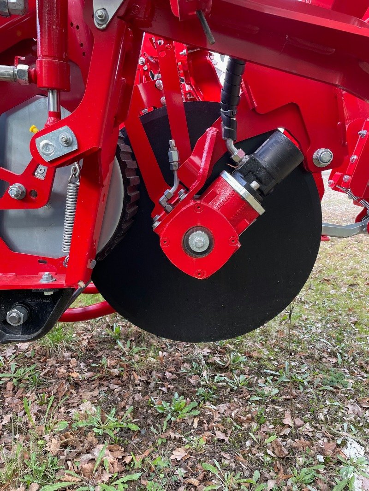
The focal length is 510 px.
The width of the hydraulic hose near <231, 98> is 0.04 m.
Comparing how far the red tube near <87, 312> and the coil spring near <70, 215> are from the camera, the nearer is the coil spring.
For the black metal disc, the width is 0.68 m.
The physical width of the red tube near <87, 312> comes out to 0.04 m.
